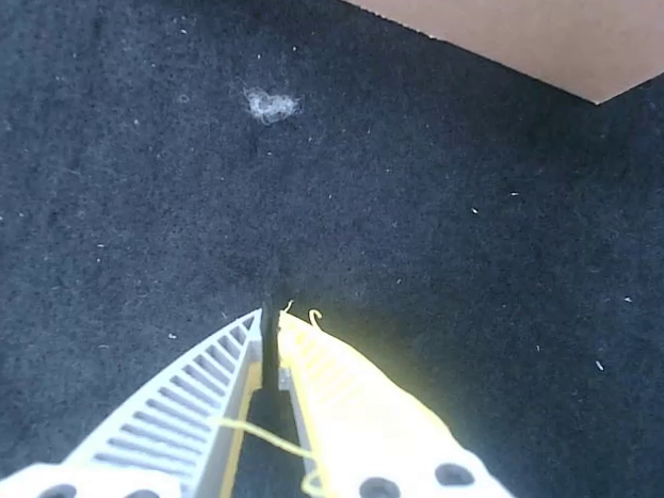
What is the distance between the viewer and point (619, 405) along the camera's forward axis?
0.437 ft

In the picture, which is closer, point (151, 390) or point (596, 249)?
point (151, 390)

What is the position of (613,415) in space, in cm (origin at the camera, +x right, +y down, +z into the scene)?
(7.5, 4.5, 13.3)

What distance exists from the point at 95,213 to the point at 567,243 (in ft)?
0.412

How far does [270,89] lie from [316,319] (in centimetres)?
6.2

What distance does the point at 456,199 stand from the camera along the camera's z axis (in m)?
0.131

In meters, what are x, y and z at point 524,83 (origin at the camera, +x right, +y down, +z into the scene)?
(0.056, -0.048, 0.142)

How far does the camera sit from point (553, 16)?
4.56 inches

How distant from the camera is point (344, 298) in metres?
0.128

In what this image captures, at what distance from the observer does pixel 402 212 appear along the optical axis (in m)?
0.130

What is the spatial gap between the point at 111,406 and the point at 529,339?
110 millimetres

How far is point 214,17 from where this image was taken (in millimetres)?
128

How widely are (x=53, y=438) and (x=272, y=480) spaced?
5.7 cm

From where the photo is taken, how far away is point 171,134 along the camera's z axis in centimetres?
12.6

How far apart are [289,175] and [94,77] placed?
0.186ft

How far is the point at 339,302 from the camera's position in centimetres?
12.7

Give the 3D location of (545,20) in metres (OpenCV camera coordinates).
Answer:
(0.051, -0.055, 0.118)

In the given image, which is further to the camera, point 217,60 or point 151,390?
point 217,60

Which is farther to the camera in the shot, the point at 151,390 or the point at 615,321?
the point at 615,321

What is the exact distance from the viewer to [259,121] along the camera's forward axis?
12.8 cm

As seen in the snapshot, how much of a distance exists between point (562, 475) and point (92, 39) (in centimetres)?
16.9
